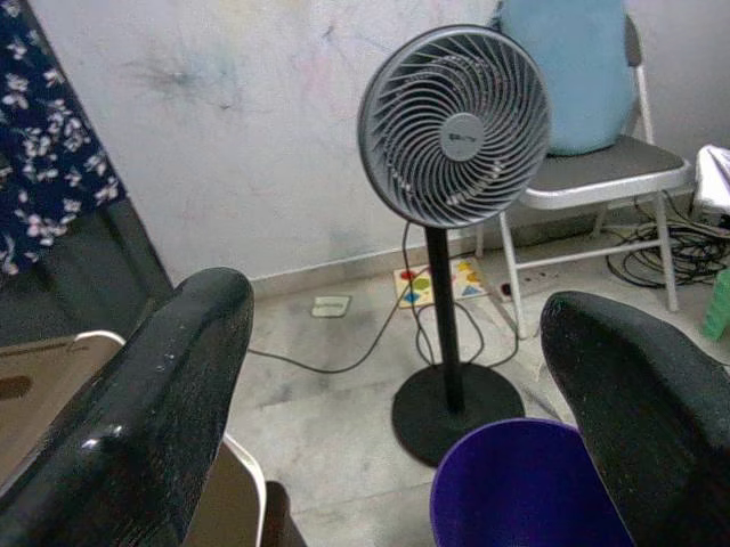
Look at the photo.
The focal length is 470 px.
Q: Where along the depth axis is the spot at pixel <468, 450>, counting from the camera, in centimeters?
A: 65.8
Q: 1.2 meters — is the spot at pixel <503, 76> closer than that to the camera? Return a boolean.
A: True
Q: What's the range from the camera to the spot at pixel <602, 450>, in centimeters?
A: 8.0
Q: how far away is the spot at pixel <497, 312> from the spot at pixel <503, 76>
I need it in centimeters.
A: 77.2
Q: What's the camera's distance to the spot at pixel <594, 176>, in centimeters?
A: 103.0
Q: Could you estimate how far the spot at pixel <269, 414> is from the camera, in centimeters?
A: 110.4
